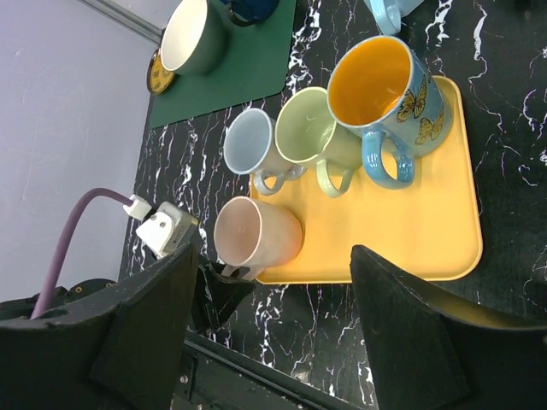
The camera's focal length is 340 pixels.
Operator: Swinging the camera to the left, is the light blue mug seen at x=386, y=97 lost from view earlier or later than the middle of the current shot?
Robot: earlier
Operator: Pushing it toward the image centre, which direction does the yellow tray seen at x=422, y=226 go: right or left?
Robot: left
